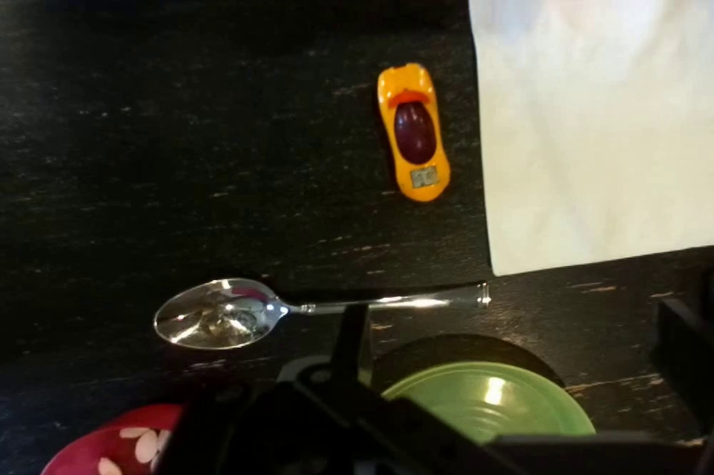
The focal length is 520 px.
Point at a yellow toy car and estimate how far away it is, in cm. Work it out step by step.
Position in the image: (415, 135)
Edge pixels: (399, 66), (429, 200)
Apparent size = √((429 - 399)² + (200 - 66)²) = 137 px
Actual size ≈ 7.4 cm
Distance from the camera = focal length × actual size / apparent size = 520 × 7.4 / 137 = 28.1 cm
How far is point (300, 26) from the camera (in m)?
0.283
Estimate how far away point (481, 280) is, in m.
0.329
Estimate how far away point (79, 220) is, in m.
0.299
